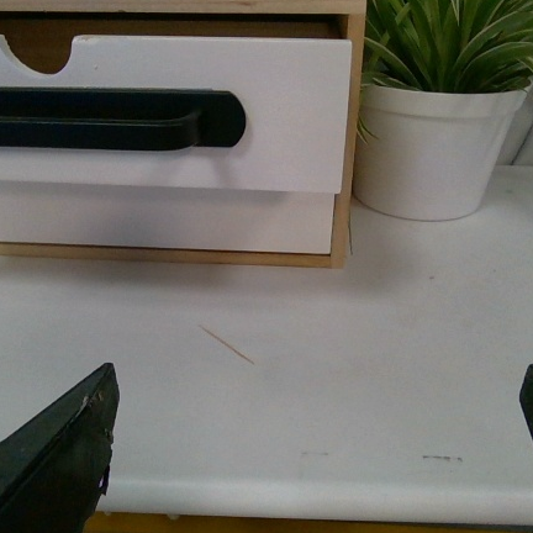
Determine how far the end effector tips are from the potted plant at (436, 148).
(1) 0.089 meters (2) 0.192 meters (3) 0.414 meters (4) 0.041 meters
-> 3
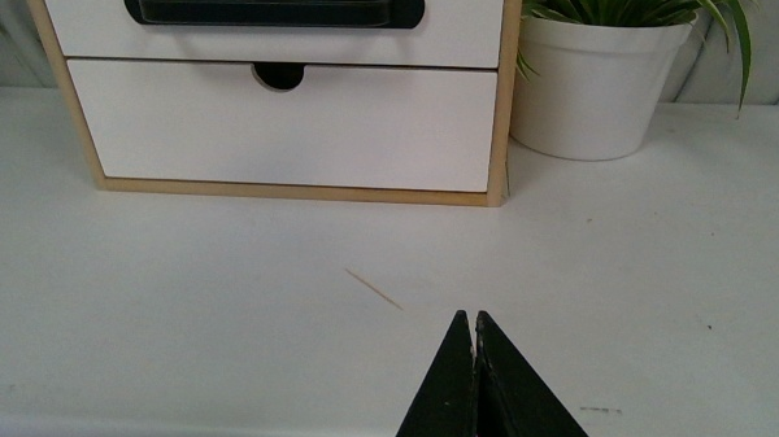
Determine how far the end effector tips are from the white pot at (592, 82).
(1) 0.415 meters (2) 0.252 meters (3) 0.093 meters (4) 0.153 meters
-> 1
